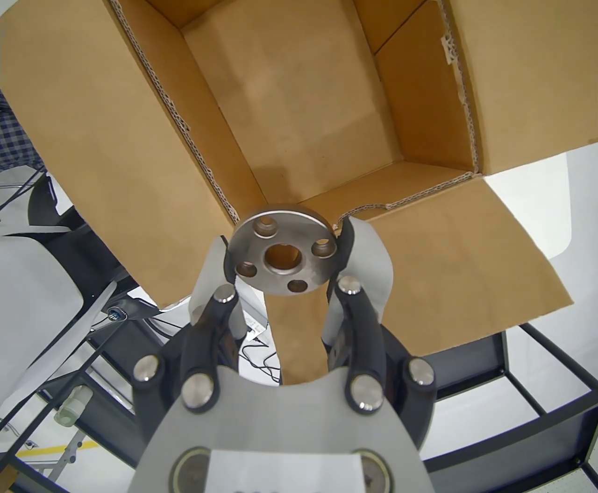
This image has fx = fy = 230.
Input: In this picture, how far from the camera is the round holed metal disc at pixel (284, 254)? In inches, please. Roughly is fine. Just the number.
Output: 5
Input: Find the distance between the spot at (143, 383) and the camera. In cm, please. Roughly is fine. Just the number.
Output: 7
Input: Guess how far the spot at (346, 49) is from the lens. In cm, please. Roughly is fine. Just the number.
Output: 28
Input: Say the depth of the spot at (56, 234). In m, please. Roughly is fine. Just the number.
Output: 0.53
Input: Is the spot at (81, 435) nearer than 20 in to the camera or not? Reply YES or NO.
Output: NO
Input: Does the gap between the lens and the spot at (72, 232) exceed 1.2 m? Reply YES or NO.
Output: NO
